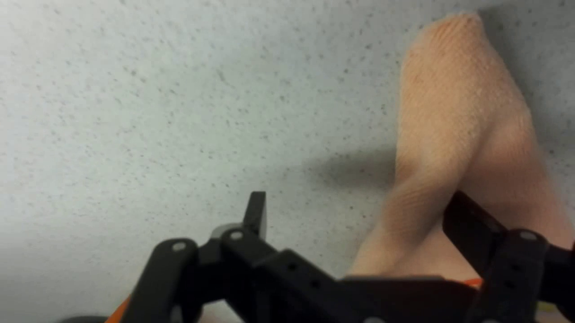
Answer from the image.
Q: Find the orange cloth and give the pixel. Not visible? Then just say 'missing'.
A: (449, 99)
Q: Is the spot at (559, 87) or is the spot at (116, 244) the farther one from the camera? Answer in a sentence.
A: The farther one is the spot at (116, 244).
